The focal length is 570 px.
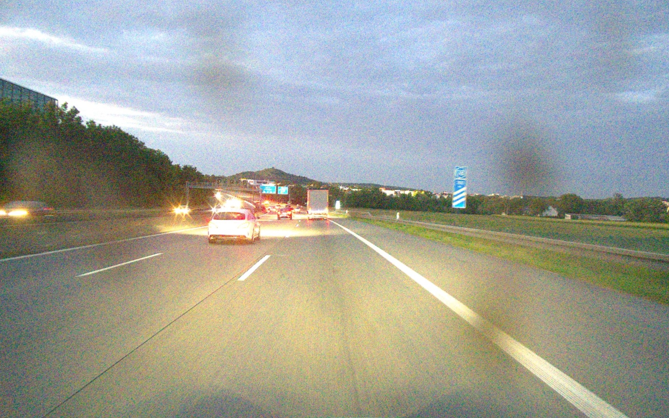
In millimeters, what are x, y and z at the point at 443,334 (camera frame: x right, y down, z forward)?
(1362, 1491, 7166)

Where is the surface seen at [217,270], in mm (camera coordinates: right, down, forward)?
(-2883, 1444, 14184)

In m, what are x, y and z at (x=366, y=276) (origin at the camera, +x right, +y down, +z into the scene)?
(0.72, 1.46, 12.99)

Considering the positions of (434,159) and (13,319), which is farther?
(434,159)

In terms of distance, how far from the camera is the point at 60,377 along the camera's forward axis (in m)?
5.19

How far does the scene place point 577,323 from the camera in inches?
308

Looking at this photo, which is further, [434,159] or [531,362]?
[434,159]

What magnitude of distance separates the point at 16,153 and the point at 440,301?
80.6 metres

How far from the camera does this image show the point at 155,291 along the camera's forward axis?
10467 mm

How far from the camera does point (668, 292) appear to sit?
9.87 meters

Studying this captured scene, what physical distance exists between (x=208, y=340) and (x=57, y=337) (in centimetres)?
178

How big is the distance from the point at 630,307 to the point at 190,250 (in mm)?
15169

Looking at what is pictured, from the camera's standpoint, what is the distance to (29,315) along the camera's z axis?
8.10 meters

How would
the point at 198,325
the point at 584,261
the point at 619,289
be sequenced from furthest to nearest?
the point at 584,261
the point at 619,289
the point at 198,325

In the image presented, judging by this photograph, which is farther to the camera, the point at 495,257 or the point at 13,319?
the point at 495,257

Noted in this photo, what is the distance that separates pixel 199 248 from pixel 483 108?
17.7m

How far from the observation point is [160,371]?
539cm

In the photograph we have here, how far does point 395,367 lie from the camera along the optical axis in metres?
5.60

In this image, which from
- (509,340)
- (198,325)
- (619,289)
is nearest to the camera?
(509,340)

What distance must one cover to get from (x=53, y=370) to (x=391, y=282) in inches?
304

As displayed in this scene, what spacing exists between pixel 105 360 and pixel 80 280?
22.5ft

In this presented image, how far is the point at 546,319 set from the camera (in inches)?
318

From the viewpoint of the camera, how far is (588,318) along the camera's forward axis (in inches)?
322
